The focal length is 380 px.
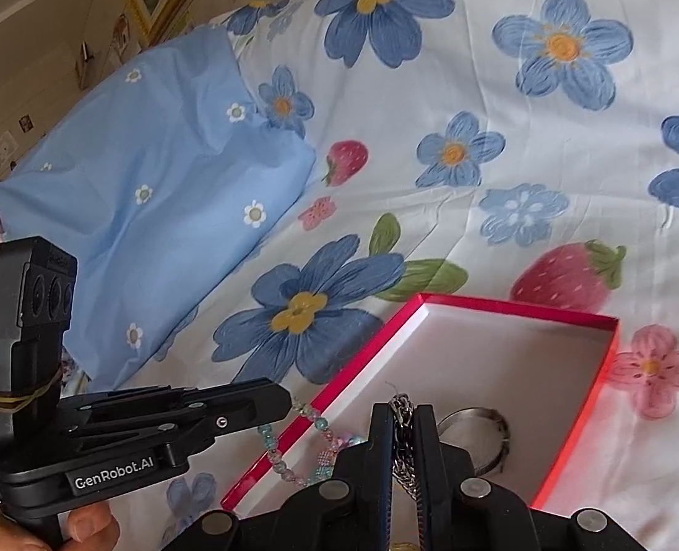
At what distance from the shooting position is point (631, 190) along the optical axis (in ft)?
1.108

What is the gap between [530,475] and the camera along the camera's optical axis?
7.68 inches

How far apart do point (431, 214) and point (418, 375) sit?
0.252 metres

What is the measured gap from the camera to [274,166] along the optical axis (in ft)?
2.431

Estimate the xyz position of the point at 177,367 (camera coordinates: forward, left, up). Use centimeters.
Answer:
(54.7, 25.7, -13.5)

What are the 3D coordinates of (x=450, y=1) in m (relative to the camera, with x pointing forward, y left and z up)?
(0.422, -0.136, 0.395)

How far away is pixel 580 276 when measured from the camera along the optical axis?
306 millimetres

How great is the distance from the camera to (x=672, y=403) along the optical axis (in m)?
0.172

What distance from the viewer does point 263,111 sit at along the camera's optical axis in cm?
83.7

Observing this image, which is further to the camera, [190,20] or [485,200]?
[190,20]

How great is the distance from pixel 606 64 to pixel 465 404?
44.5cm

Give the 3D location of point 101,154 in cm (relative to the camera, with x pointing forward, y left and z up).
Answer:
(70.5, 53.9, 27.9)

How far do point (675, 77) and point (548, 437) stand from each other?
456mm

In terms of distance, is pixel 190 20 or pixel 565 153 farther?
pixel 190 20

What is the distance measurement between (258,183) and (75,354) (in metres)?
0.514

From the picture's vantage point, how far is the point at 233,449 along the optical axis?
0.357 m

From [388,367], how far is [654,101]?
0.460 m

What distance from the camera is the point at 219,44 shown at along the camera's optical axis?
32.42 inches

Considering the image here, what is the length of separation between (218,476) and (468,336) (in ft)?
0.924

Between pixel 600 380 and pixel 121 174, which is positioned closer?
pixel 600 380

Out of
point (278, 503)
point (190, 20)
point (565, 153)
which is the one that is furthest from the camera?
point (190, 20)

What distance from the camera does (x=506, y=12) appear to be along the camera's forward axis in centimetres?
38.6

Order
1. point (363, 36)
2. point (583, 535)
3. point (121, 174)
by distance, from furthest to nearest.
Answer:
1. point (121, 174)
2. point (363, 36)
3. point (583, 535)
